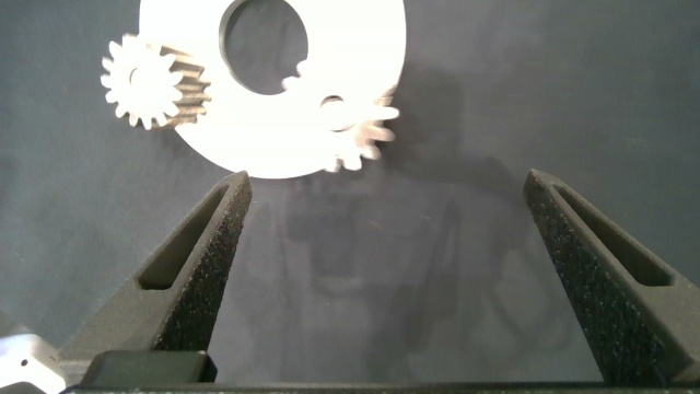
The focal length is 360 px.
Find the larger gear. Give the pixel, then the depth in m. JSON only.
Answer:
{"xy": [356, 126], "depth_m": 0.156}

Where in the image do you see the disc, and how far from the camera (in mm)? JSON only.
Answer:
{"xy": [243, 134], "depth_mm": 191}

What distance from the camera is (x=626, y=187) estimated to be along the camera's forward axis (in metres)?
0.175

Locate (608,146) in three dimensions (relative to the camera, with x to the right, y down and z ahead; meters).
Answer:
(0.124, -0.025, 0.172)

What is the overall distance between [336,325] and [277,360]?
0.051m

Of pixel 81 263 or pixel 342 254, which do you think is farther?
pixel 81 263

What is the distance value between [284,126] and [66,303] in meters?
0.212

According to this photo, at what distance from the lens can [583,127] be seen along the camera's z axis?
0.171 metres

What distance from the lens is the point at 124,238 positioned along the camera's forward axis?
0.750 feet

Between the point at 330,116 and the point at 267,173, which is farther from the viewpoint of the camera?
the point at 267,173

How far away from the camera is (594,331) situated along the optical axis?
3.45 inches

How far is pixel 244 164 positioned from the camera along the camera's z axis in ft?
0.641

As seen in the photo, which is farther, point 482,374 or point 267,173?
point 482,374

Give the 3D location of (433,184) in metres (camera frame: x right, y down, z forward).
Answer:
(0.042, -0.007, 0.190)

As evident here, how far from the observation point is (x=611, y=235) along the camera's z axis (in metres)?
0.093

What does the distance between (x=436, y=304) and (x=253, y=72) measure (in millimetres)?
166

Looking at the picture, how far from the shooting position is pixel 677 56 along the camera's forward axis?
15.9cm

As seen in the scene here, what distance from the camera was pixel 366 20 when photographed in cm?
16.8

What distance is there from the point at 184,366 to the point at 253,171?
144mm
